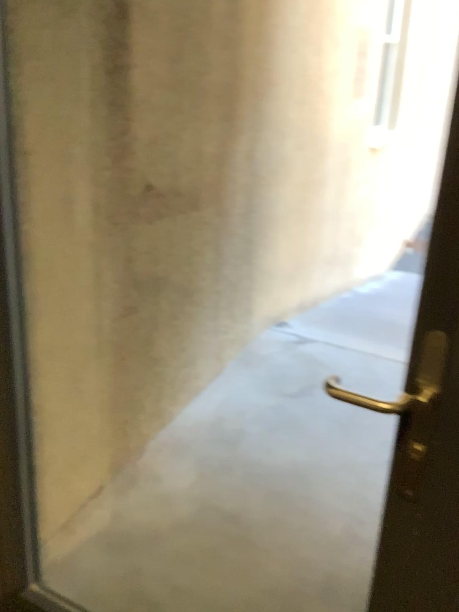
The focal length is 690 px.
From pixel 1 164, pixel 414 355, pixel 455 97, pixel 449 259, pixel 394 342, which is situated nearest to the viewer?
pixel 455 97

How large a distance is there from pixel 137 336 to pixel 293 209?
1.55 meters

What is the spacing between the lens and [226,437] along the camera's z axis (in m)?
2.89

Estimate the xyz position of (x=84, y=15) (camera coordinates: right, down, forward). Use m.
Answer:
(-0.38, -0.76, 1.80)

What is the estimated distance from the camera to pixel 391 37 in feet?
10.1

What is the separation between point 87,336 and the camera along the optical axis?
2092mm

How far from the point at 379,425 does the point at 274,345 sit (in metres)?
0.90

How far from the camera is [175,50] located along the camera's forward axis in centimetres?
257

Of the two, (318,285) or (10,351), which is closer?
(10,351)

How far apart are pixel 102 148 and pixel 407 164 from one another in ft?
5.52

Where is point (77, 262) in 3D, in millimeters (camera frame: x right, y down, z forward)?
(-445, -126, 2005)

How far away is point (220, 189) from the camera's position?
3.20m

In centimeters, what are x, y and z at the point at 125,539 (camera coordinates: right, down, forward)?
(-35, 77, 225)

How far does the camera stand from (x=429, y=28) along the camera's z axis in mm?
3062

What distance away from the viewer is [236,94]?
3185mm

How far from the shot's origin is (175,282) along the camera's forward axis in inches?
112

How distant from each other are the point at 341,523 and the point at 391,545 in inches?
51.7

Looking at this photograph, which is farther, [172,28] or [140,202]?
[172,28]

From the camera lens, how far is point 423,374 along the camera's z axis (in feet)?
3.36

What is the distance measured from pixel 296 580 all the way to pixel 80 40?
5.55ft

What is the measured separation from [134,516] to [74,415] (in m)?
0.49

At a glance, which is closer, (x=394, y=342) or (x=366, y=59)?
(x=366, y=59)

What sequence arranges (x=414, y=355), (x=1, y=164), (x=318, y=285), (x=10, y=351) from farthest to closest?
1. (x=318, y=285)
2. (x=10, y=351)
3. (x=1, y=164)
4. (x=414, y=355)
